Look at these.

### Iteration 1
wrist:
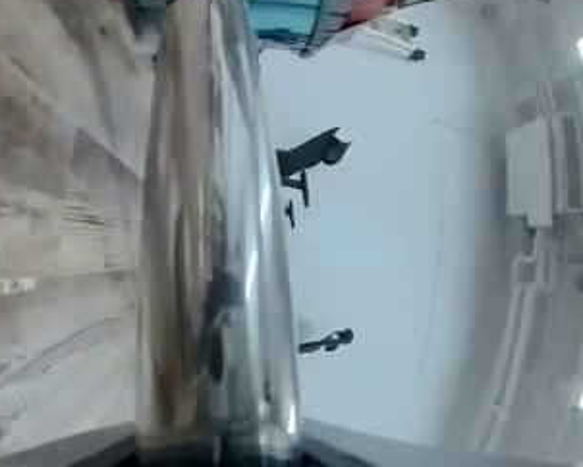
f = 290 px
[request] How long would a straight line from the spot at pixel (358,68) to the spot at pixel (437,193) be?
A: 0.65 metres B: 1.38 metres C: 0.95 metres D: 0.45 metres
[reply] B

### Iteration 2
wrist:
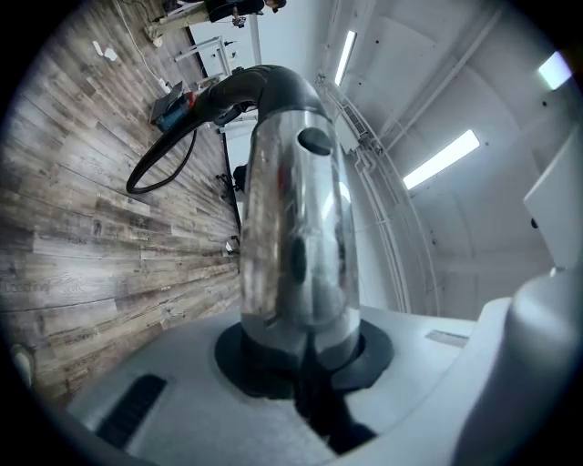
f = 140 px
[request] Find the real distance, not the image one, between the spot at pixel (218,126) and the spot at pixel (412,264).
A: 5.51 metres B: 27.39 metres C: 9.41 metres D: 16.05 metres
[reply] A
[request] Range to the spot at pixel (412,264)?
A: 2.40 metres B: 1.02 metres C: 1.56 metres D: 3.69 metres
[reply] A

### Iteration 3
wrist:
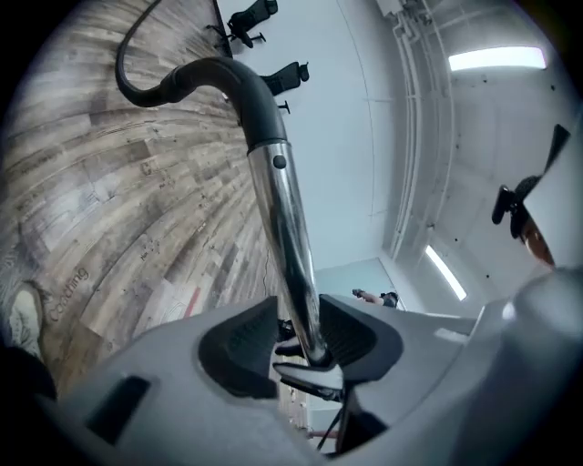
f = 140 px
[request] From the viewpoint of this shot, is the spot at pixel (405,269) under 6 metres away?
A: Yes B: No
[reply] A
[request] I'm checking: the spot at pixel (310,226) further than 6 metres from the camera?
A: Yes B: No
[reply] B
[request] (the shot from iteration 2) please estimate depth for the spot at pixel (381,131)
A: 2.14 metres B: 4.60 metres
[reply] A
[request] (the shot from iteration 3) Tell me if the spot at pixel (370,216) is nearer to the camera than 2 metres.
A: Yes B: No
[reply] B
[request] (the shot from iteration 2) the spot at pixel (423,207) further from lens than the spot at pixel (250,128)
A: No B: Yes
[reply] A
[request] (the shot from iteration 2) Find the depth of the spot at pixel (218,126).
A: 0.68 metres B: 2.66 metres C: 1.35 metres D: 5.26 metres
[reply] B
